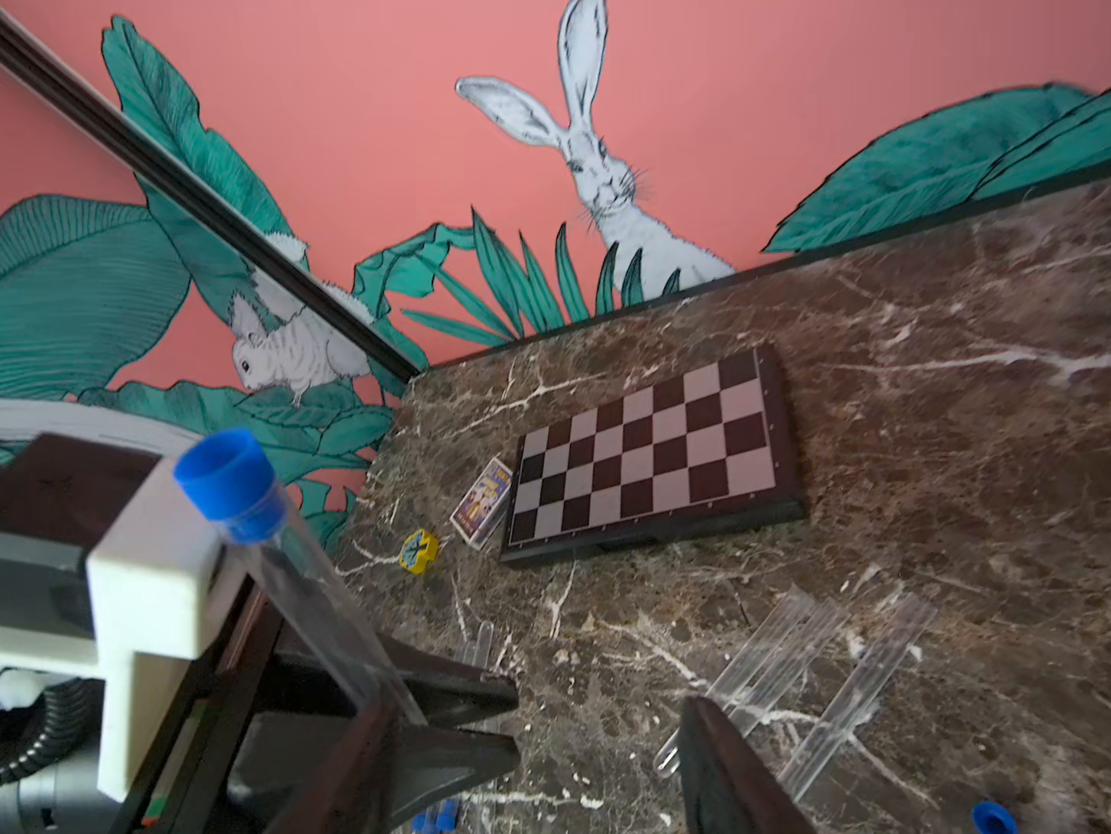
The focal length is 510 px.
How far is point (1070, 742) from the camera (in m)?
0.246
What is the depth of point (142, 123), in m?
0.682
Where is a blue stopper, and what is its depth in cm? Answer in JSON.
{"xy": [224, 469], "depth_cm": 9.8}
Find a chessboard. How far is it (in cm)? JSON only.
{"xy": [677, 463], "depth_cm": 43.5}
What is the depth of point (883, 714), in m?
0.295
